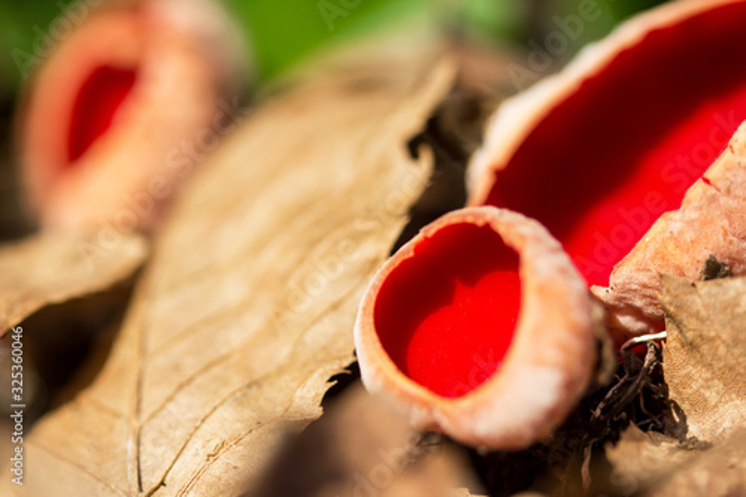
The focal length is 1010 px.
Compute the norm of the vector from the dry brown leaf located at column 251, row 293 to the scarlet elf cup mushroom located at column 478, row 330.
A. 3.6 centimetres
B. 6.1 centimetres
A
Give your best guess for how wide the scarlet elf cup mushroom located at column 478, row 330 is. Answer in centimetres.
2.0 centimetres.
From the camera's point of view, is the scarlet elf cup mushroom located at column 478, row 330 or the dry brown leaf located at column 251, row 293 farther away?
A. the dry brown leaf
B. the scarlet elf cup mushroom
A
